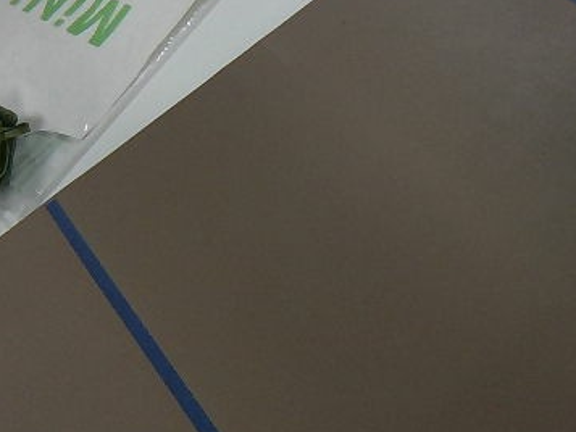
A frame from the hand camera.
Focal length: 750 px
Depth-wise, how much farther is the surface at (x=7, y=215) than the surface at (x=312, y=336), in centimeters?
24.8cm.
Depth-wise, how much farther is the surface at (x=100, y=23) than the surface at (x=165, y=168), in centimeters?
25.3cm.
